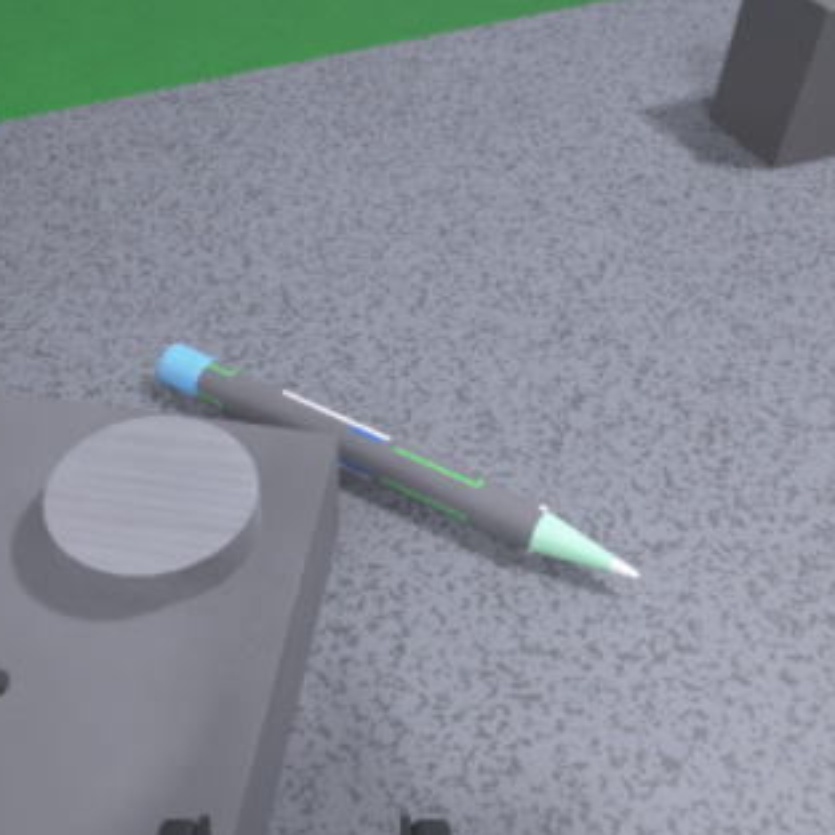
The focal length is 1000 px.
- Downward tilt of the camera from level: 44 degrees
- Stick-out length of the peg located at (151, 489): 1.0 cm
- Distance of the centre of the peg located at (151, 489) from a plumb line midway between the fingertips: 9.2 cm
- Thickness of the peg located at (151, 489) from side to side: 4.1 cm
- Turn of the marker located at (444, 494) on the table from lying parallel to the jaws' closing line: 32 degrees
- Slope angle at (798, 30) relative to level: 90 degrees
